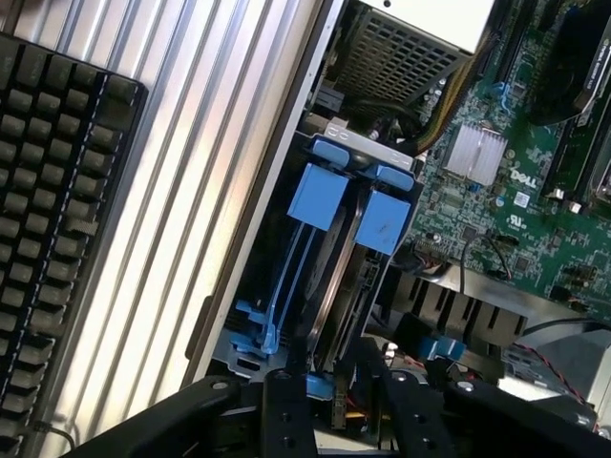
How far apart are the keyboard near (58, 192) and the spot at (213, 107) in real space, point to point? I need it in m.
About 0.138 m.
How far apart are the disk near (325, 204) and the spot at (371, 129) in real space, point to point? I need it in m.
About 0.170 m.
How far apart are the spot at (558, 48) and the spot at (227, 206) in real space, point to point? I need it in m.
About 0.306 m.
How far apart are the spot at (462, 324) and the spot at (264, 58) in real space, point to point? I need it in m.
About 0.267 m.
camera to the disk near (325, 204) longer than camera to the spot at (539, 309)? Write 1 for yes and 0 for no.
0
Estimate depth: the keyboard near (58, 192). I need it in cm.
About 27.9 cm.
